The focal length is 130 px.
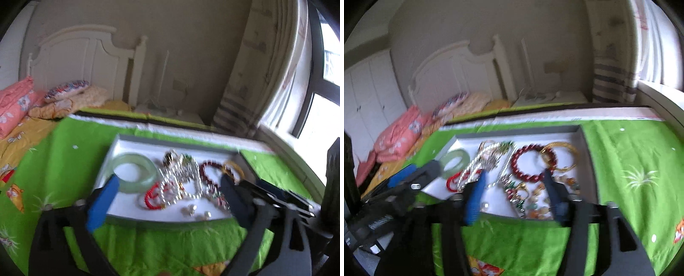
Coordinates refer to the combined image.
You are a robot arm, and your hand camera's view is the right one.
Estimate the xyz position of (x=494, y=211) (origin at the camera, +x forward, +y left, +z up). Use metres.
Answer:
(0.156, 0.028, -0.096)

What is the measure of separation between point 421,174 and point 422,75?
165.9 centimetres

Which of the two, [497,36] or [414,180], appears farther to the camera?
[497,36]

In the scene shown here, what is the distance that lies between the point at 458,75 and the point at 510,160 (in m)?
1.166

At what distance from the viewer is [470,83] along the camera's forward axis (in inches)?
42.14

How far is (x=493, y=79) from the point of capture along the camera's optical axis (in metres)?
0.999

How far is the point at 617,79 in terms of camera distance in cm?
46.3

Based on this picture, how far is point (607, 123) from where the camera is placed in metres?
0.248

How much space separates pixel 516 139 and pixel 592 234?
0.217 meters

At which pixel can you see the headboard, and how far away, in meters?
[454,69], 1.017 meters

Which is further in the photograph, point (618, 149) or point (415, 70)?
point (415, 70)

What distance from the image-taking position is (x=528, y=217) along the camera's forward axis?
5.36 inches

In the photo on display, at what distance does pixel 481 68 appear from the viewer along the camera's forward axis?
96.1cm

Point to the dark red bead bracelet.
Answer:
(533,162)

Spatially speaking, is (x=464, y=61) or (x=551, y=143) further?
(x=464, y=61)

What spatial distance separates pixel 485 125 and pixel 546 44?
0.810m

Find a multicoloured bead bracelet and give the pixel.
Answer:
(541, 203)

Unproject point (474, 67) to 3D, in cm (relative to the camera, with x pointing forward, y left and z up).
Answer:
(96.9, 34.9, 63.0)

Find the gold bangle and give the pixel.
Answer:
(565,155)

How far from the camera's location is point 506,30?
73.2 centimetres

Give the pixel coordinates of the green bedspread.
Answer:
(631,161)

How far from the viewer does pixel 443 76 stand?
108.3cm
